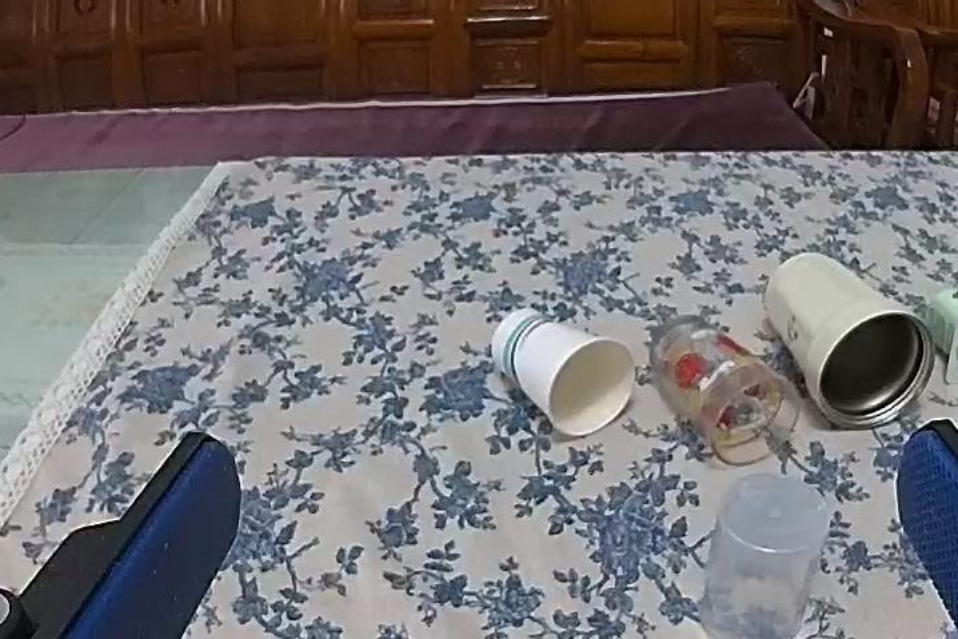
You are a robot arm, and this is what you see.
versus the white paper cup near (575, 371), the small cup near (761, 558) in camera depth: closer
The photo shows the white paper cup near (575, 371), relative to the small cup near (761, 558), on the left.
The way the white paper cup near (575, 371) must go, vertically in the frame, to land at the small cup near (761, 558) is down.
